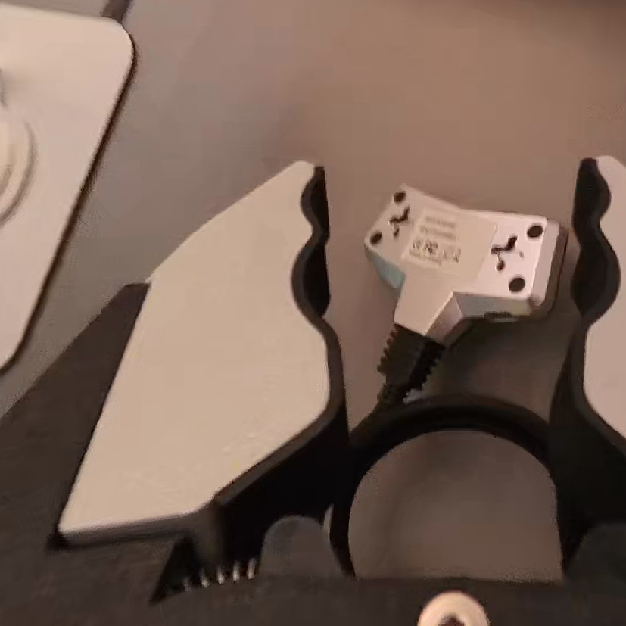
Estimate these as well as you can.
Which of these two is further from the camera: pixel (32, 397), pixel (469, 113)? Tell me briefly. -> Depth comparison of pixel (32, 397) and pixel (469, 113): the farther is pixel (469, 113).
Less than 15 cm between the lens and pixel (166, 591)? (Y/N) -> Y
does pixel (95, 485) sit closer to the lens than pixel (447, 451) does
(Y/N) -> Y
If you measured straight from pixel (447, 451) to pixel (95, 485) with a ruler, what would you get in cm? Tell me briefly. -> The distance from pixel (447, 451) to pixel (95, 485) is 22.1 cm.
is pixel (527, 478) further away than 40 cm from cam
(Y/N) -> N
